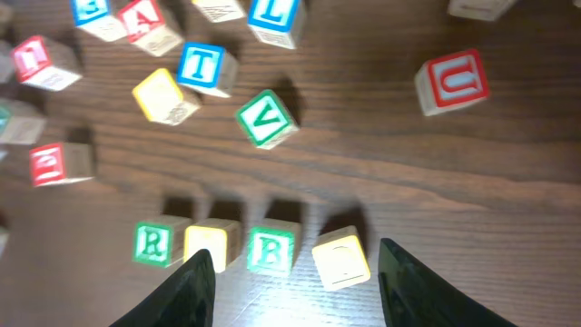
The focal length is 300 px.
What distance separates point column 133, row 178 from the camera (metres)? It's about 0.253 metres away.
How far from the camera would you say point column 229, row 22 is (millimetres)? The camera is 236 millimetres from point column 229, row 22.
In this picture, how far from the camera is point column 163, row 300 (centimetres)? I'd estimate 6.5 centimetres.
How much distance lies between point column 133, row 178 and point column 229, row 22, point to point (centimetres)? ~15.4 centimetres
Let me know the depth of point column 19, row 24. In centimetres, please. It's about 27.9 centimetres away.
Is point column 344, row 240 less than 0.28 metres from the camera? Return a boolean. true
